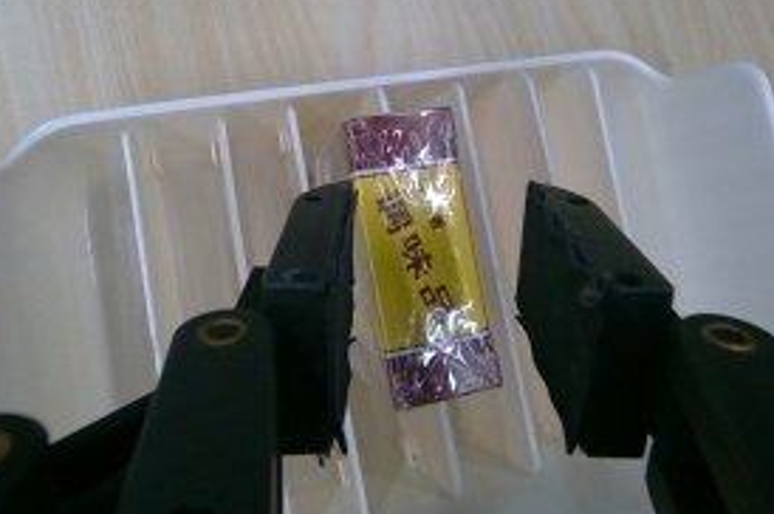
Whats the length of the packet near (402,148)
Give it in centimeters.
5.8
Is the width of the packet near (402,148) above 4 centimeters? Write 1 for yes and 0 for no.
0
Where along the depth axis is the packet near (402,148), counting from the camera? Give it in centimeters.
12.4
